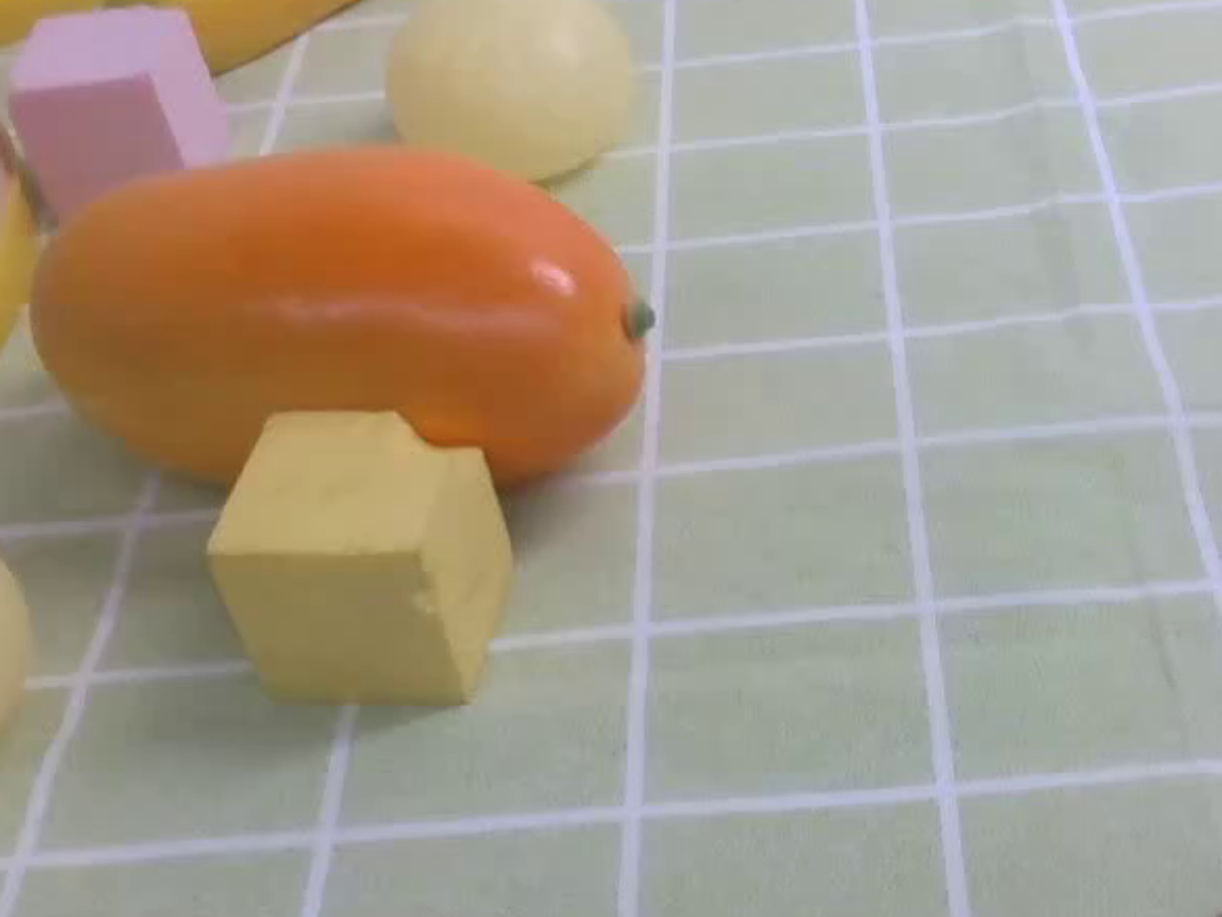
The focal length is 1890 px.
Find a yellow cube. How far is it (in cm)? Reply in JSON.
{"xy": [365, 530], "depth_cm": 29.4}
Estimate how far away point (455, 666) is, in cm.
30.6
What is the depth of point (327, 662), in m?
0.309
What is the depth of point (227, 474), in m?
0.342
